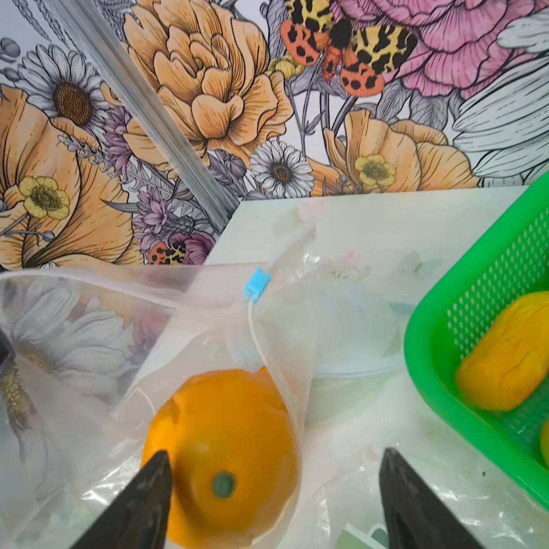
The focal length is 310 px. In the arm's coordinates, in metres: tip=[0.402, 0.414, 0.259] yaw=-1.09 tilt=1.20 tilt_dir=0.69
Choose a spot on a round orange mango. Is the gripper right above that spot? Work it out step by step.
Round orange mango: at (224, 455)
Spot straight below the gripper: (284, 466)
Gap right in the image ≈ -0.013 m
Gap up in the image ≈ 0.001 m
Image right, in the arm's axes = (cos(yaw), sin(yaw)) = (cos(-1.09), sin(-1.09)) = (0.462, -0.887)
Image up, in the arm's axes = (-sin(yaw), cos(yaw)) = (0.887, 0.462)
Move = gap right * image right + gap up * image up = -0.013 * (0.462, -0.887) + 0.001 * (0.887, 0.462) = (-0.005, 0.012) m
New position = tip + move = (0.402, 0.414) + (-0.005, 0.012) = (0.397, 0.426) m
Distance to move = sqrt((-0.005)^2 + 0.012^2) = 0.013 m
Lined up (within 0.02 m)? 0.013 < 0.02, so yes
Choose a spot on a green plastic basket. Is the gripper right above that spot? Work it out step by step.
Green plastic basket: at (509, 266)
Spot straight below the gripper: (284, 466)
Gap right in the image ≈ 0.143 m
Gap up in the image ≈ 0.173 m
Image right, in the arm's axes = (cos(yaw), sin(yaw)) = (cos(-1.09), sin(-1.09)) = (0.462, -0.887)
Image up, in the arm's axes = (-sin(yaw), cos(yaw)) = (0.887, 0.462)
Move = gap right * image right + gap up * image up = 0.143 * (0.462, -0.887) + 0.173 * (0.887, 0.462) = (0.220, -0.047) m
New position = tip + move = (0.402, 0.414) + (0.220, -0.047) = (0.622, 0.367) m
Distance to move = sqrt(0.220^2 + (-0.047)^2) = 0.225 m
Lined up (within 0.02 m)? 0.225 >= 0.02, so no
